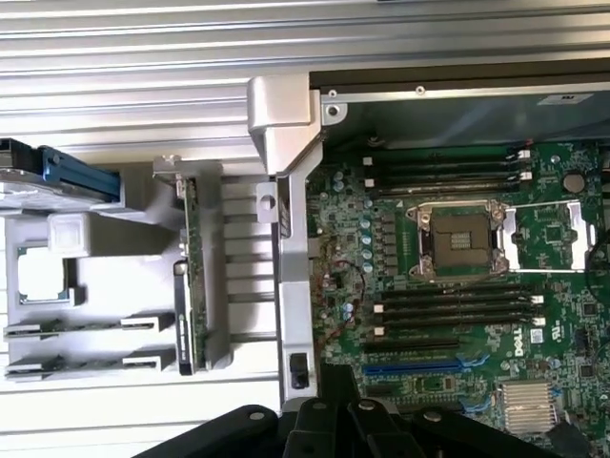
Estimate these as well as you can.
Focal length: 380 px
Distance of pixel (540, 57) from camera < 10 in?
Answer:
no
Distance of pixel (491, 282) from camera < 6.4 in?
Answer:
no
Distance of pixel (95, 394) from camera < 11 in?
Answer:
no
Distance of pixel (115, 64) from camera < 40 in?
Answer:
yes
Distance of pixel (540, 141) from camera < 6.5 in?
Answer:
no
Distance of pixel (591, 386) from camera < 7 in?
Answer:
no
